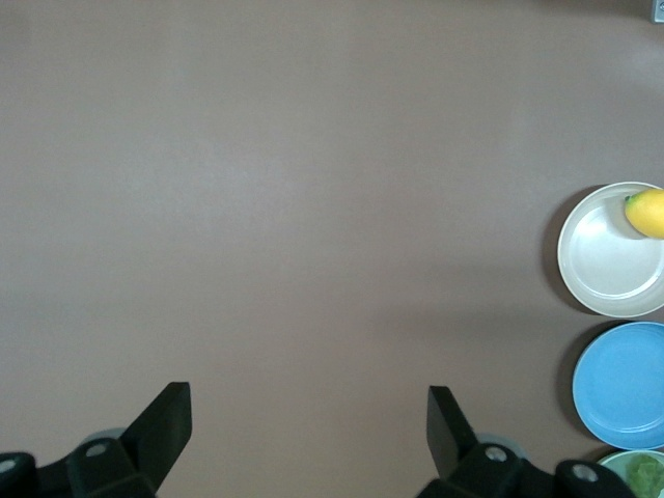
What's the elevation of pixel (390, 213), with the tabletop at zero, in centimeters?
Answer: 0.0
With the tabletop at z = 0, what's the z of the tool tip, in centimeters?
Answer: 45.3
